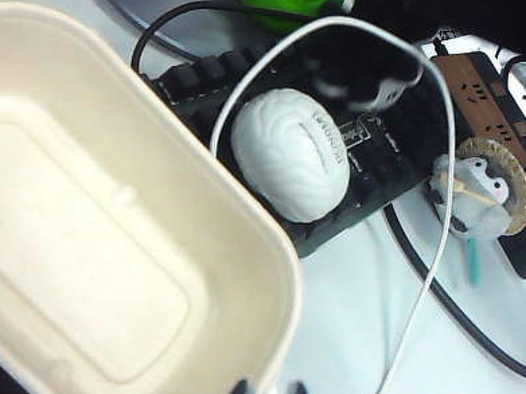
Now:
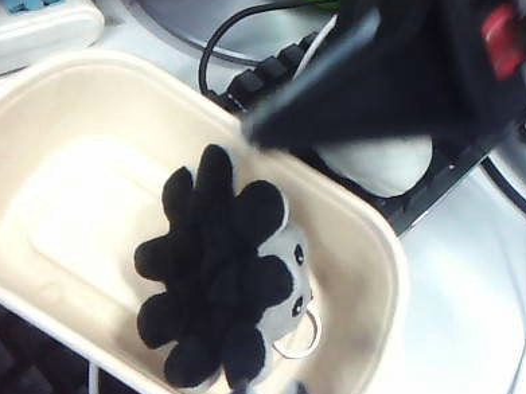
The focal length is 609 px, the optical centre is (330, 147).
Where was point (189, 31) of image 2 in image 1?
[131, 7]
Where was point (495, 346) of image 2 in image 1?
[359, 385]
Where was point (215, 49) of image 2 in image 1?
[157, 33]
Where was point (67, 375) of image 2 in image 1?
out of view
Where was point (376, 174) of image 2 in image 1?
[289, 197]
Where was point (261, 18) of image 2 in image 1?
[209, 15]
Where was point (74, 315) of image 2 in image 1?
out of view
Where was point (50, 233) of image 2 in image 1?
out of view
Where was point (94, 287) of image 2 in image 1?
out of view
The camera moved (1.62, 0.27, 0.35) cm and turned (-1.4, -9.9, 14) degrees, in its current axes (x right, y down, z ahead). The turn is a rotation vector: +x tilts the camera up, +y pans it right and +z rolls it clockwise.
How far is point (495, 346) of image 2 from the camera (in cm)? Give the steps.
Same point in image 1: (359, 385)
Lens distortion: small
Without the rotation = (359, 385) rotated by (1.4, 9.9, -14) degrees = (522, 348)
Parallax in x = 522 − 495 = 27 px
Pixels from centre = 522 − 330 = 192 px
Depth = (focal length × move right − pixels from centre × move ahead) / parallax = (609 × 1.62 − 192 × 0.35) / 27 = (986.58 − 67.2) / 27 = 919.38 / 27 = 34.1 cm
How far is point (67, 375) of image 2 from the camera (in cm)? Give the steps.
Same point in image 1: out of view, so can't triangulate
Estimated depth ≈ 25.0 cm
